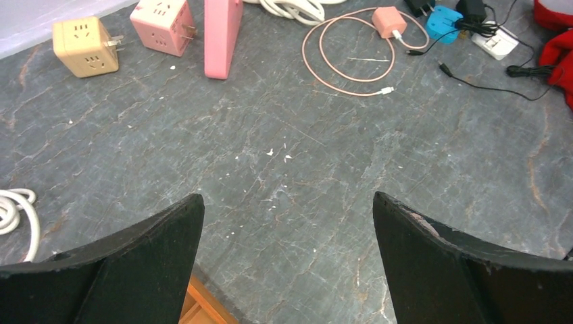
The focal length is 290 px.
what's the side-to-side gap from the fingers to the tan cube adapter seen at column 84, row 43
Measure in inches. 10.4 to the left
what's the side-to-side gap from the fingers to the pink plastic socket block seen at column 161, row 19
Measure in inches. 6.8 to the left
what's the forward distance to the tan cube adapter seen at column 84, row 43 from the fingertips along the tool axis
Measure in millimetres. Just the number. 281
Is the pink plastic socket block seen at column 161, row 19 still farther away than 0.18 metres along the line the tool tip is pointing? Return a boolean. True
